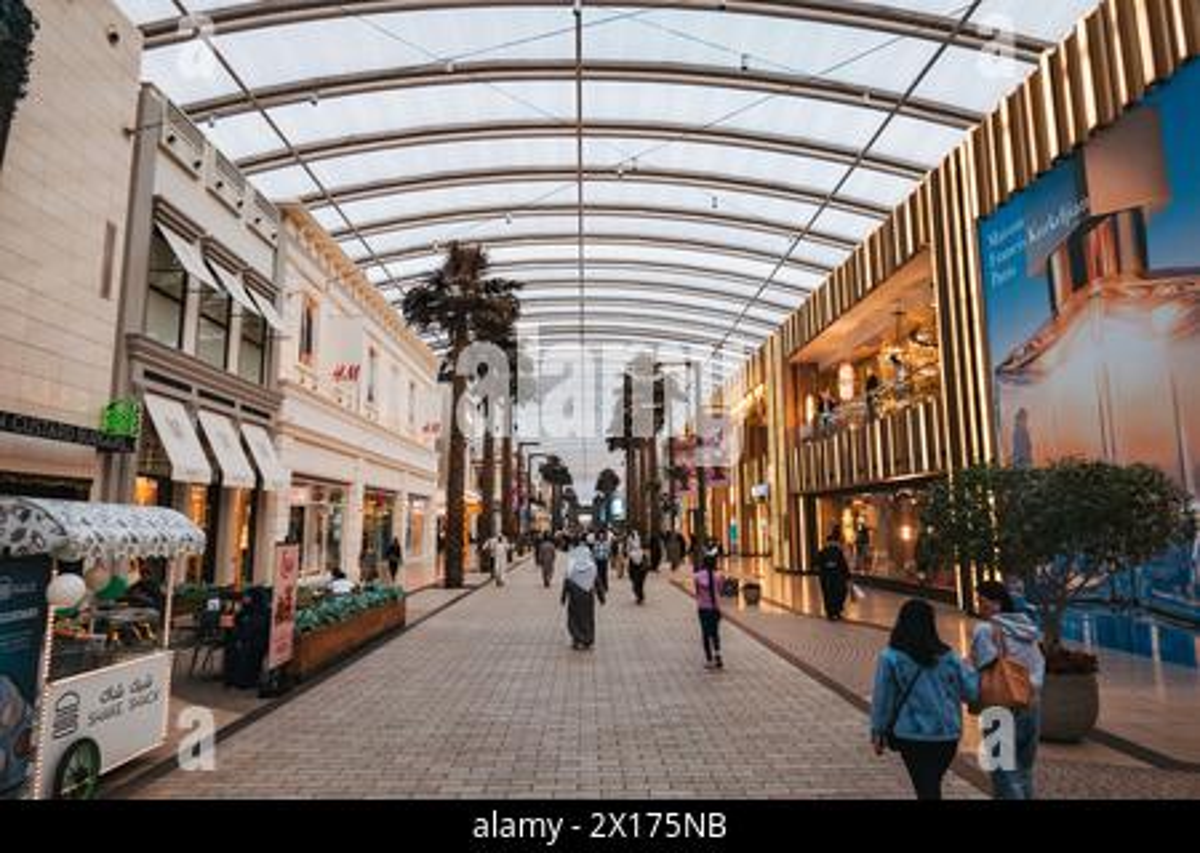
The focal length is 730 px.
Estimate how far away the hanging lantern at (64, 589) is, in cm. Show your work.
Edges: (47, 591), (88, 591)
True size ≈ 29.9 cm
Size in pixels = 88 − 47 = 41 px
Depth = focal length × true size / size in pixels = 730 × 29.9 / 41 = 532.4 cm
